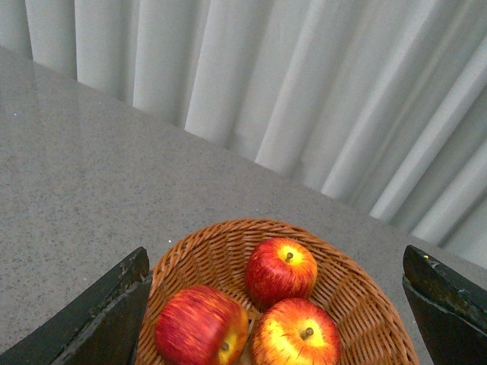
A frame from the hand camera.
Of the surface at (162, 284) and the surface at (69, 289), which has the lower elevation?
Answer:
It's the surface at (69, 289).
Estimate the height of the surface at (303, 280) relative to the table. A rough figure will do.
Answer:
It's 3in up.
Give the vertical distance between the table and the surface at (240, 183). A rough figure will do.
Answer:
Its height is 0in.
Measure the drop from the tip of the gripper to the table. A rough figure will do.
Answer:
I'd estimate 8in.
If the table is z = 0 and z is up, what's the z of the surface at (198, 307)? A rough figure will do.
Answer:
Its height is 3in.
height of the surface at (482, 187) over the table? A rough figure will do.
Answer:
Its height is 5in.
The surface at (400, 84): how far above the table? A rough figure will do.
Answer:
Its height is 9in.
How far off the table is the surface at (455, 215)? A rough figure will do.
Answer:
Its height is 3in.
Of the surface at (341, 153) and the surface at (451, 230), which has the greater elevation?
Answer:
It's the surface at (341, 153).
